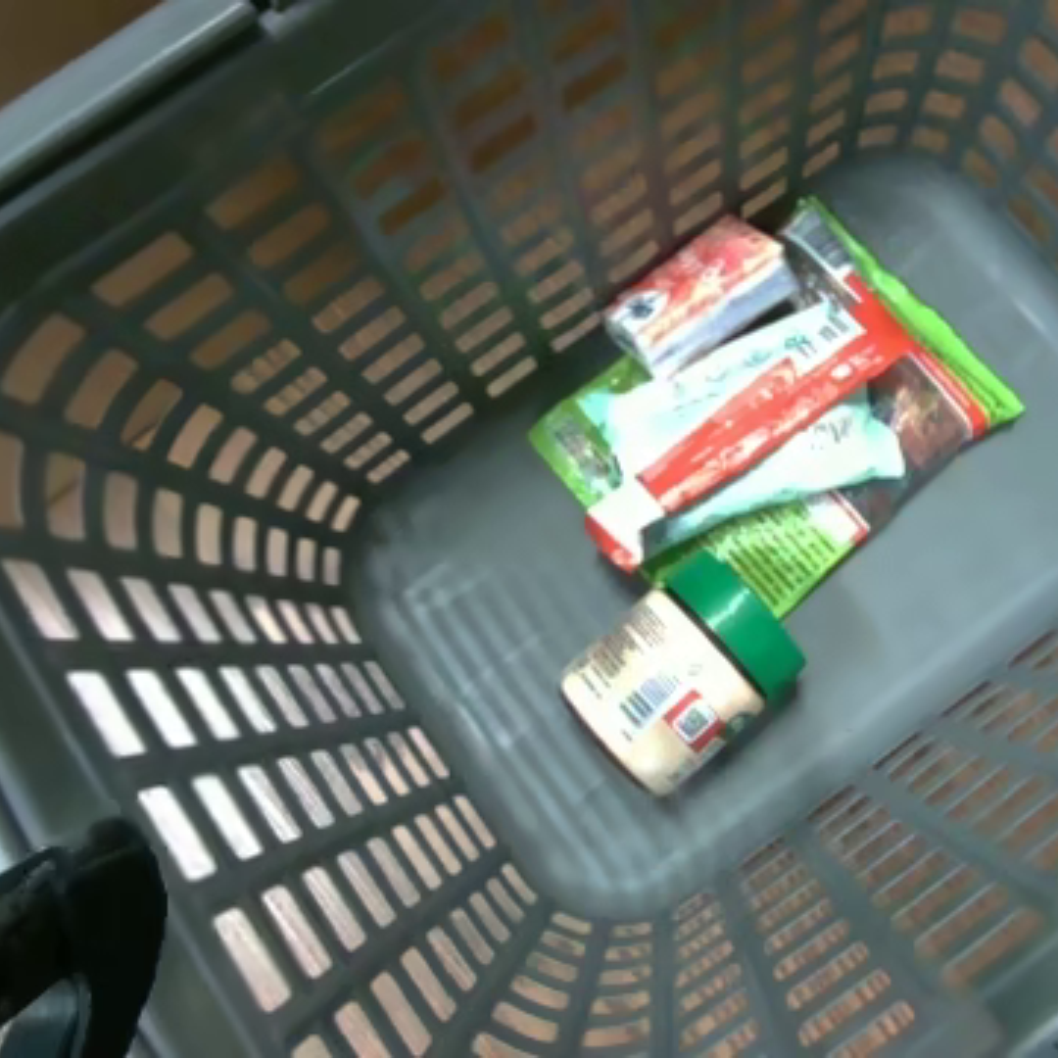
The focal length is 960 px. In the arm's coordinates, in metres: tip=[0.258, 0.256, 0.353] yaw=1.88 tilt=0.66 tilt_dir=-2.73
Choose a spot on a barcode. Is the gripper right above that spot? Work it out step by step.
Barcode: pixel (648, 700)
Going straight down, the gripper lands at: (691, 760)
Error right in the picture ~ -0.016 m
Error up in the picture ~ 0.023 m
Picture right, in the arm's axes = (cos(yaw), sin(yaw)) = (cos(1.88), sin(1.88)) = (-0.304, 0.953)
Picture up, in the arm's axes = (-sin(yaw), cos(yaw)) = (-0.953, -0.304)
Move = error right * picture right + error up * picture up = -0.016 * (-0.304, 0.953) + 0.023 * (-0.953, -0.304) = (-0.017, -0.022) m
Target = tip + move = (0.258, 0.256) + (-0.017, -0.022) = (0.241, 0.234) m
Distance to move = sqrt((-0.017)**2 + (-0.022)**2) = 0.028 m
Lined up (within 0.02 m)? 0.028 >= 0.02, so no
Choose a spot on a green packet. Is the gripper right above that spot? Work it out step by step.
Green packet: pixel (941, 398)
Going straight down, the gripper lands at: (691, 760)
Error right in the picture ~ 0.111 m
Error up in the picture ~ 0.157 m
Picture right, in the arm's axes = (cos(yaw), sin(yaw)) = (cos(1.88), sin(1.88)) = (-0.304, 0.953)
Picture up, in the arm's axes = (-sin(yaw), cos(yaw)) = (-0.953, -0.304)
Move = error right * picture right + error up * picture up = 0.111 * (-0.304, 0.953) + 0.157 * (-0.953, -0.304) = (-0.183, 0.058) m
Target = tip + move = (0.258, 0.256) + (-0.183, 0.058) = (0.075, 0.314) m
Distance to move = sqrt((-0.183)**2 + 0.058**2) = 0.192 m
Lined up (within 0.02 m)? 0.192 >= 0.02, so no
